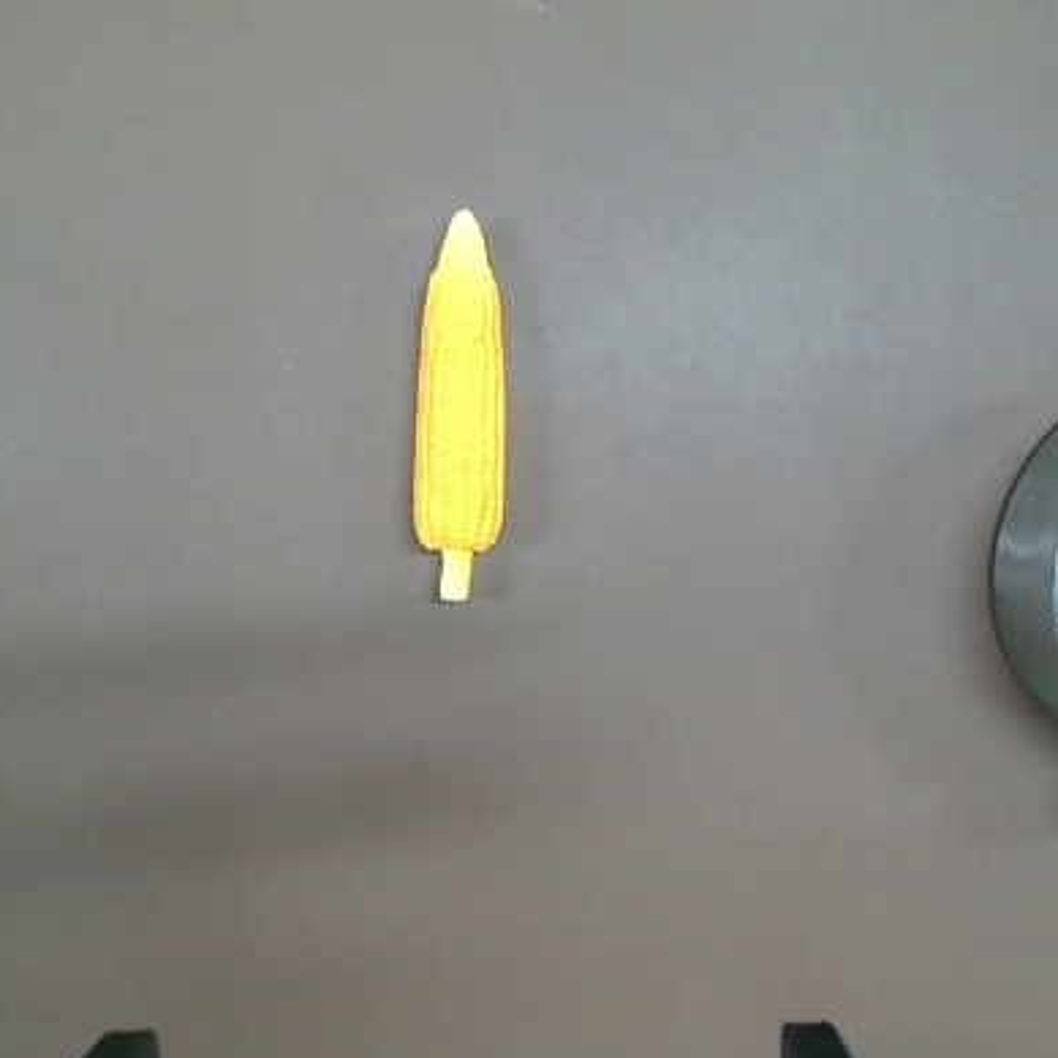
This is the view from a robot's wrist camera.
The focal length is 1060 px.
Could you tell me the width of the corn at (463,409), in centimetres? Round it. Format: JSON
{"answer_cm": 5}

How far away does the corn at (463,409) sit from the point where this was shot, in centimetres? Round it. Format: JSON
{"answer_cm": 56}

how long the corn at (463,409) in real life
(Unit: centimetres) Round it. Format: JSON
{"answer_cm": 21}

